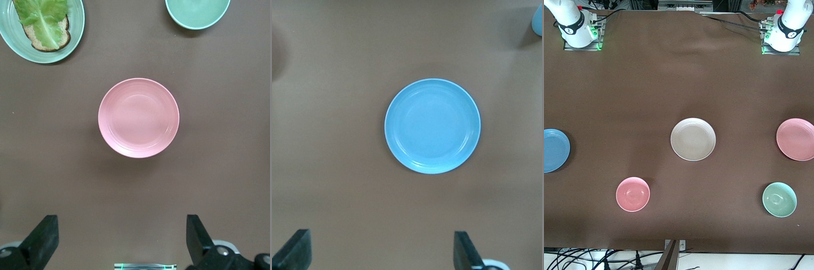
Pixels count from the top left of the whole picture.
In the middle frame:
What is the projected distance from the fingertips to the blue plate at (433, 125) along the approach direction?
about 37.1cm

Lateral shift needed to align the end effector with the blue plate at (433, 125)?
right: 8.5cm

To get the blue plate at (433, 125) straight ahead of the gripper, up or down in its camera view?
up

